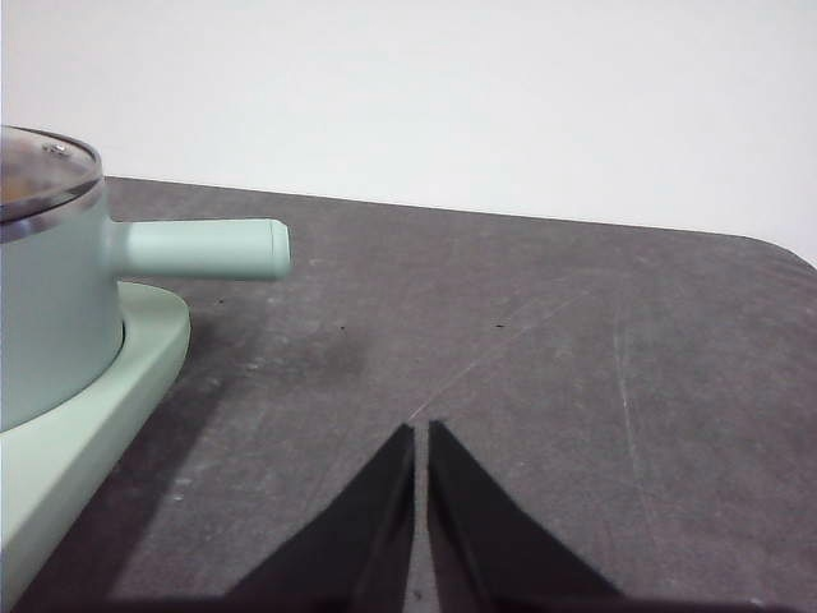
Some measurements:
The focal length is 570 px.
will need to grip the handle, how wide is it
I need it in centimetres. Return JSON. Answer: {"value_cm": 2.9}
From the camera, how far is the steamer, in centimetres? Return JSON. Answer: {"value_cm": 23.6}
Please tell me the depth of the handle as seen from the camera. I need it in centimetres. Return JSON. Answer: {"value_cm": 28.1}
